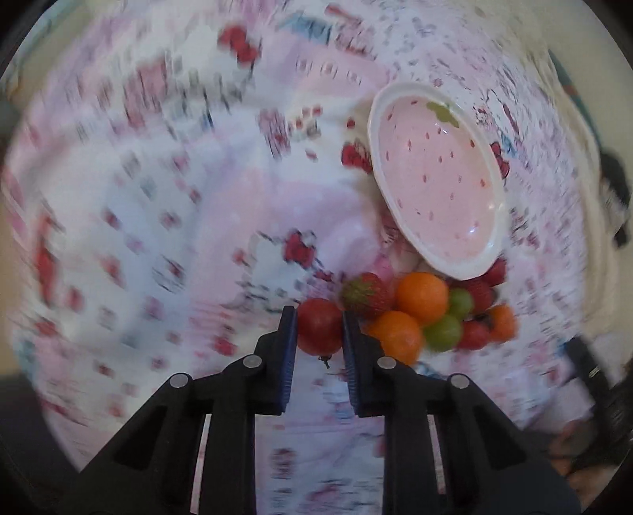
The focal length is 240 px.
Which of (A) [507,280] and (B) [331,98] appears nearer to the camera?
(B) [331,98]

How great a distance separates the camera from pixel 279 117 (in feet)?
0.53

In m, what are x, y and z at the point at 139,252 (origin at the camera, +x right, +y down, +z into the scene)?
(-0.095, -0.001, 0.104)

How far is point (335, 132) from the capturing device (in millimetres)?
170

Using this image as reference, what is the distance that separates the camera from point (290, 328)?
100 millimetres

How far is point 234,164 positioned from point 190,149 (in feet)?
0.09

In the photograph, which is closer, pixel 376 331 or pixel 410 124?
pixel 376 331

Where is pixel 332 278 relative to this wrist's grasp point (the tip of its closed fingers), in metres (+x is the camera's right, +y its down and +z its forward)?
(0.010, -0.019, 0.028)

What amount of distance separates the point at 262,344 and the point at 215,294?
0.183 feet

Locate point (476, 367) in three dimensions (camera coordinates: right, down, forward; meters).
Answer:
(0.161, 0.116, 0.191)

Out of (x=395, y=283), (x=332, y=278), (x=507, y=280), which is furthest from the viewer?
(x=507, y=280)

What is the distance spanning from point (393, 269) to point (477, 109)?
0.27m

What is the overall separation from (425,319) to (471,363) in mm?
105

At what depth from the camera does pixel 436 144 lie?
0.22 meters

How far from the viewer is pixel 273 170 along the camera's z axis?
141 mm

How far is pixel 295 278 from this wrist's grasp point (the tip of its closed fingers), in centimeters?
3.0

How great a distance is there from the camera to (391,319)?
0.473 ft

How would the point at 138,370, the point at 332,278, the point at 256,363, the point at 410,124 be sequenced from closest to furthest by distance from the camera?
the point at 256,363 < the point at 138,370 < the point at 332,278 < the point at 410,124

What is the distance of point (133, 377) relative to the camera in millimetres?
97

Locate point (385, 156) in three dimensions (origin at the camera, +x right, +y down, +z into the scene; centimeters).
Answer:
(5.6, -8.3, 18.9)

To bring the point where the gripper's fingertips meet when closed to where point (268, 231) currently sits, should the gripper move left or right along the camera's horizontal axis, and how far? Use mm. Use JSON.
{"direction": "left", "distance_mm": 29}

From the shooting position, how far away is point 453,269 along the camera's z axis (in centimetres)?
18.1

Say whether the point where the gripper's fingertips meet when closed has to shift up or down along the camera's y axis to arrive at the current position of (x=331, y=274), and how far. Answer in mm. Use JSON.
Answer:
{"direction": "up", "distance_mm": 22}

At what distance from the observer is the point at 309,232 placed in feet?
0.49

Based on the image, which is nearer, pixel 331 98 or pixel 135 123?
pixel 135 123

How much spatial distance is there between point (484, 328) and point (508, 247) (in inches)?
5.04

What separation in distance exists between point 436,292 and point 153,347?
0.19 metres
